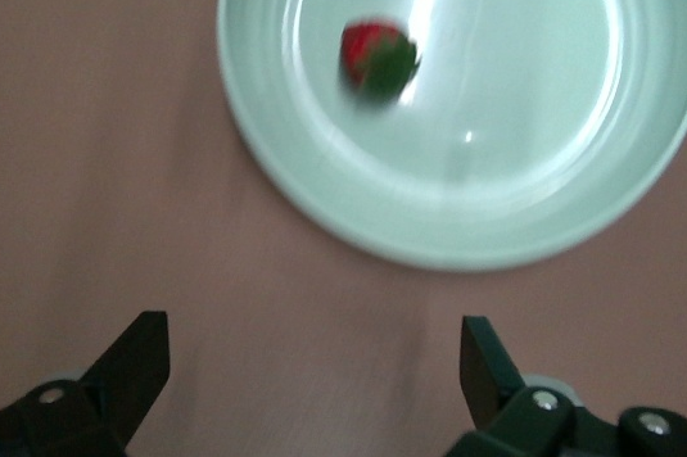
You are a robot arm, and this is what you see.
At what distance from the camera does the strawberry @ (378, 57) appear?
19.4 cm.

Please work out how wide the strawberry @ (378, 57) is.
3.1 cm.

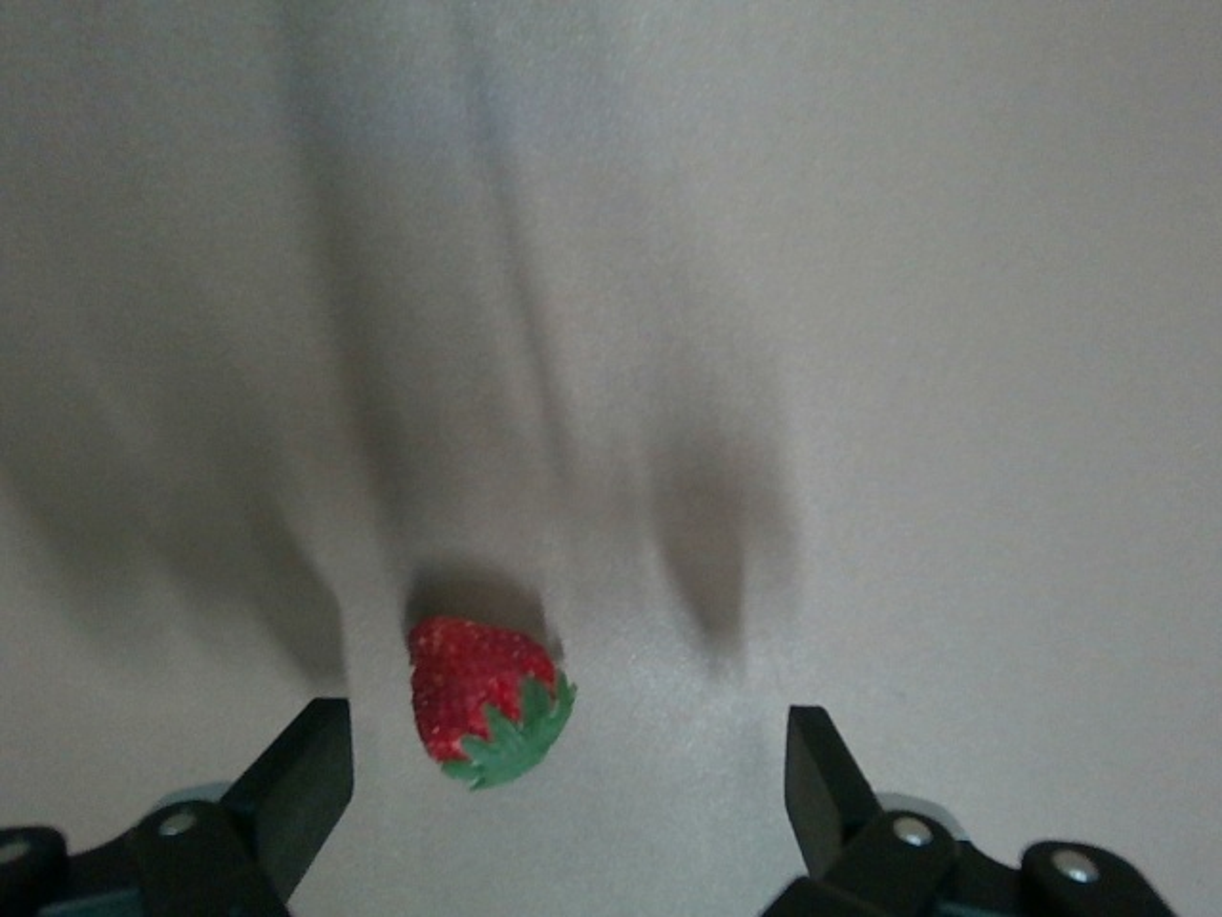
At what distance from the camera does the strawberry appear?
13.9 cm.

